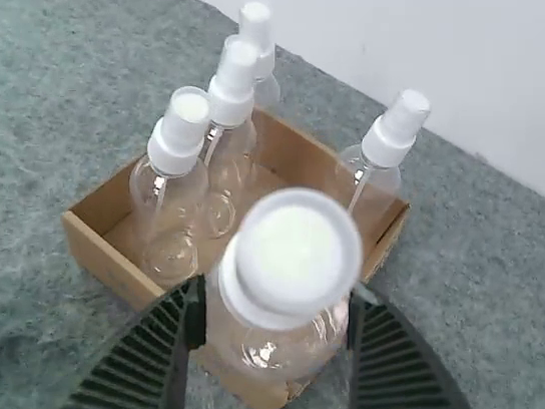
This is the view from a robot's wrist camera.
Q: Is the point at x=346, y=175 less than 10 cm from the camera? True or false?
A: false
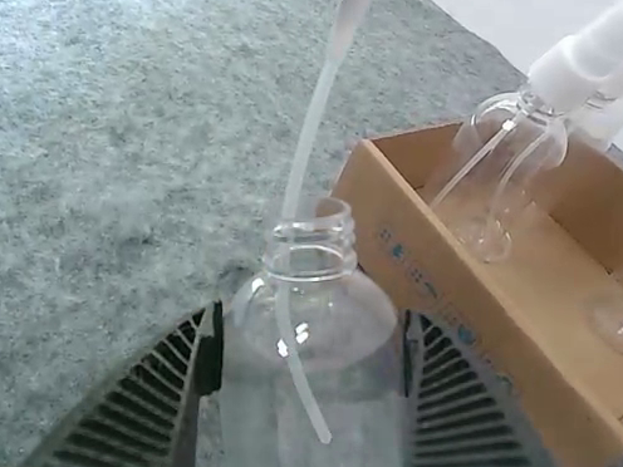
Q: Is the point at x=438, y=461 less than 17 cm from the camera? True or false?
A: true
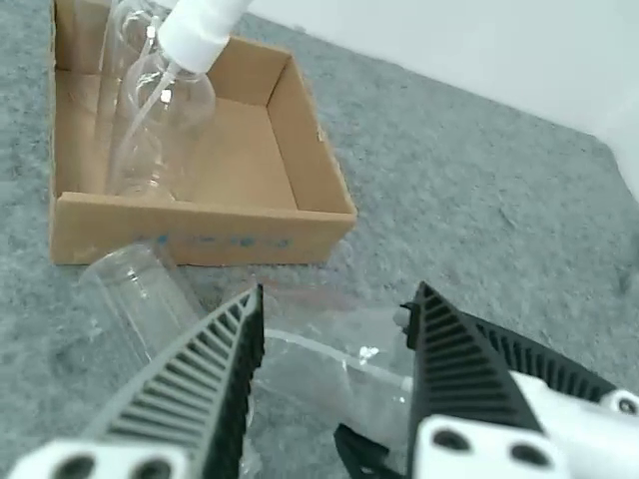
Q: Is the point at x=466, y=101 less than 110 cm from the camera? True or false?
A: true
